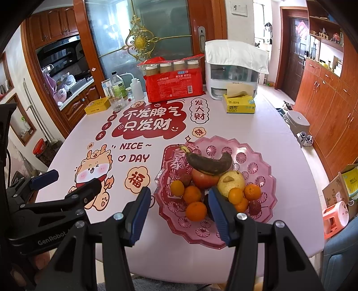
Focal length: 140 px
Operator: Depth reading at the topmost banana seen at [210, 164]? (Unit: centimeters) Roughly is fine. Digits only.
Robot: 28
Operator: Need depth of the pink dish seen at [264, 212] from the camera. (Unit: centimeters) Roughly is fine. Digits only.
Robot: 22
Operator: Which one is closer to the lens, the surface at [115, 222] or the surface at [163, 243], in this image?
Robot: surface at [115, 222]
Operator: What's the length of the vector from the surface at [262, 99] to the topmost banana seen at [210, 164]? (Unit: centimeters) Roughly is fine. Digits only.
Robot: 61
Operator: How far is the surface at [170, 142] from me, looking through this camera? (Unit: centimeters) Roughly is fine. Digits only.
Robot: 46
